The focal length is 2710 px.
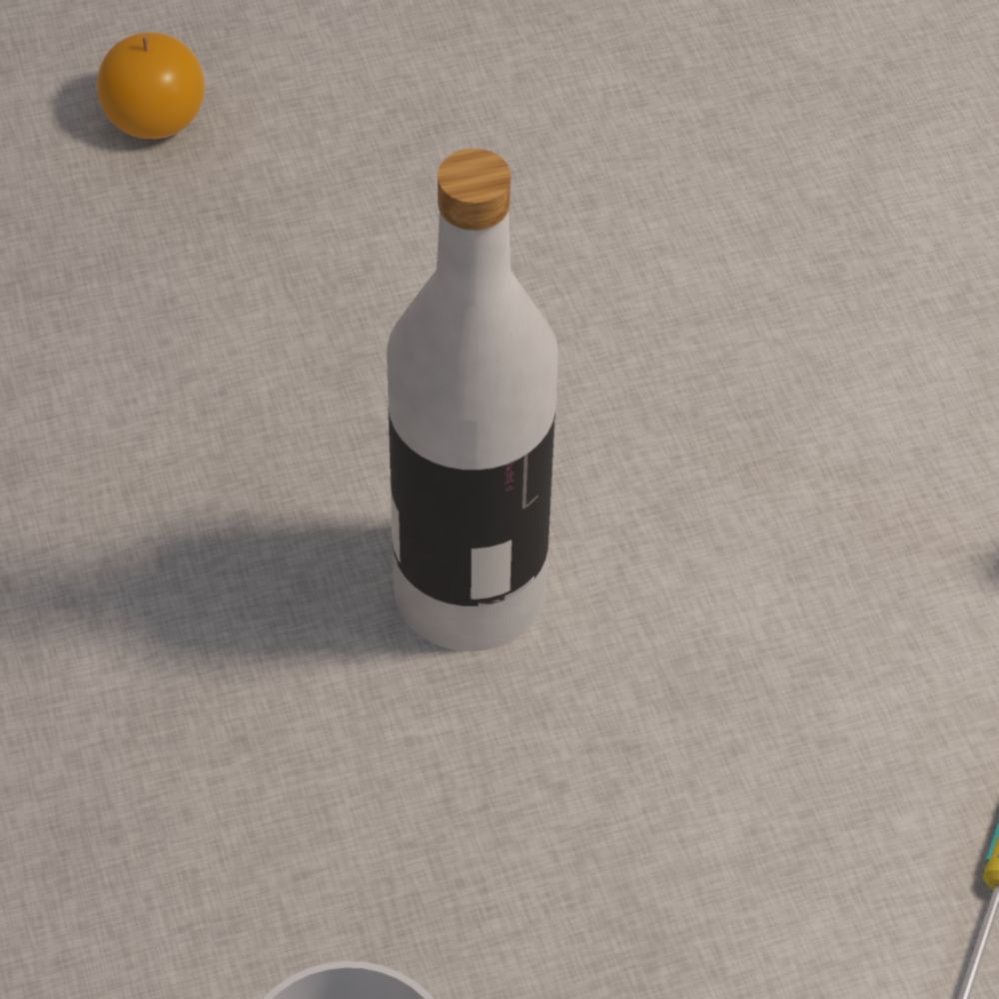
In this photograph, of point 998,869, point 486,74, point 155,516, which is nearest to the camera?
point 998,869

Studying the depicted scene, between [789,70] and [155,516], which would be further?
[789,70]

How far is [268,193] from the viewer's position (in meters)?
1.500

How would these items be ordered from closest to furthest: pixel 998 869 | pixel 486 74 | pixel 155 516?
pixel 998 869 < pixel 155 516 < pixel 486 74

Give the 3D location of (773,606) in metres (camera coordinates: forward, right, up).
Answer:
(1.344, 0.136, -0.053)

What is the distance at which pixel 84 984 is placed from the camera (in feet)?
4.000

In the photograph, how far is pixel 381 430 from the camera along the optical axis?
1405mm

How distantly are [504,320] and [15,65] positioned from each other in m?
0.517

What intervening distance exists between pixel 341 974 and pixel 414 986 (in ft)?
0.105

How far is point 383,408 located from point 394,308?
0.068 metres

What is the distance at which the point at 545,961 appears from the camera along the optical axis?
1229 millimetres

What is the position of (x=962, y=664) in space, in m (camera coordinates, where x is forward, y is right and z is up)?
(1.326, 0.227, -0.081)

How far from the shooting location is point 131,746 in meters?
1.292

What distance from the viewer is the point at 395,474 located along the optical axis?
49.07 inches

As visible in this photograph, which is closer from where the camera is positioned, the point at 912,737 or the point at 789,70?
the point at 912,737

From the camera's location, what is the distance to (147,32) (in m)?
1.502

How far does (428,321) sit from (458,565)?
0.151m

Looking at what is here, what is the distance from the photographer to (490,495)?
122.2cm

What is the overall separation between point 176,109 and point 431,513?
1.196 ft

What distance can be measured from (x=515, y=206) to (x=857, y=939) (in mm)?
473

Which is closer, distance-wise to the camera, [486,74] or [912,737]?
[912,737]

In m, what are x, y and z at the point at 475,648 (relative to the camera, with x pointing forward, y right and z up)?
(1.324, -0.012, -0.073)

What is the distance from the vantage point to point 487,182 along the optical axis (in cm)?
110.2
